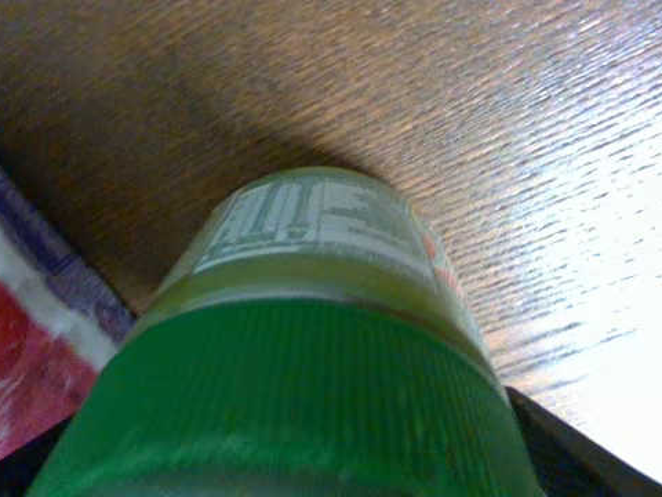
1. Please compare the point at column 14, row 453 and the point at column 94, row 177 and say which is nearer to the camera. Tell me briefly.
The point at column 14, row 453.
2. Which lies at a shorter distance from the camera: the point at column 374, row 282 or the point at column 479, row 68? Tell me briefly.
The point at column 374, row 282 is closer to the camera.
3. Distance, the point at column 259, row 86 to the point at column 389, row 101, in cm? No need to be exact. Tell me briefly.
roughly 3 centimetres
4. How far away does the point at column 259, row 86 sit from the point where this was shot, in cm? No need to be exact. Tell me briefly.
10 centimetres.
